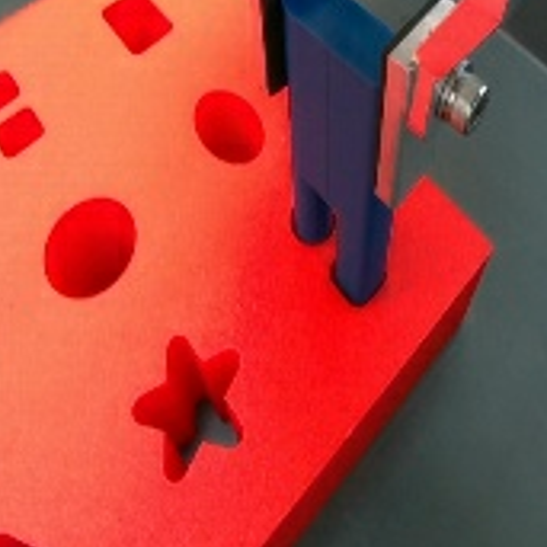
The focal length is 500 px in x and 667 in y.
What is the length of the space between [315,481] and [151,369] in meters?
0.064

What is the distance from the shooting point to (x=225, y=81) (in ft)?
0.766

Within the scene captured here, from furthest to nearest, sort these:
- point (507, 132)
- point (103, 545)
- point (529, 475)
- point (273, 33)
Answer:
point (507, 132)
point (529, 475)
point (103, 545)
point (273, 33)

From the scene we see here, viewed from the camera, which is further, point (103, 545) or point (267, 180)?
point (267, 180)

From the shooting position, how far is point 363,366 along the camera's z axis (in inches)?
7.01

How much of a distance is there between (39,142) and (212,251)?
0.092 meters

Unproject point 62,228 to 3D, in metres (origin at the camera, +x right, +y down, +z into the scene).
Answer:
(-0.086, -0.014, 0.211)

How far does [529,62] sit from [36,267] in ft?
0.942

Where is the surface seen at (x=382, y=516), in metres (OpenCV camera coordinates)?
(0.045, 0.074, 0.206)

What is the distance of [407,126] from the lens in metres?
0.116

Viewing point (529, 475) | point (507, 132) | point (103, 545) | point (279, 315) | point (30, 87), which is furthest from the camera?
point (507, 132)

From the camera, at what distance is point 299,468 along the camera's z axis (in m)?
0.166

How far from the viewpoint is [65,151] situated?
222 mm

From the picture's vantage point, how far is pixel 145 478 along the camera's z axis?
0.552 ft

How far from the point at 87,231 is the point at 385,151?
145 mm

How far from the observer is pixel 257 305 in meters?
0.189

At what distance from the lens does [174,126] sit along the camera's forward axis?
22.4 centimetres

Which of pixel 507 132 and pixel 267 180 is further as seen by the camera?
pixel 507 132

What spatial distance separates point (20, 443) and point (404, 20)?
27.7cm

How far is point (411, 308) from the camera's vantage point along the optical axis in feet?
0.607

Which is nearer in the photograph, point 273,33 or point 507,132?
point 273,33

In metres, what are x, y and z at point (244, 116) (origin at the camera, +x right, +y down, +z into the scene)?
(-0.013, -0.056, 0.234)

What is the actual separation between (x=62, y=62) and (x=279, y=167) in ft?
0.386
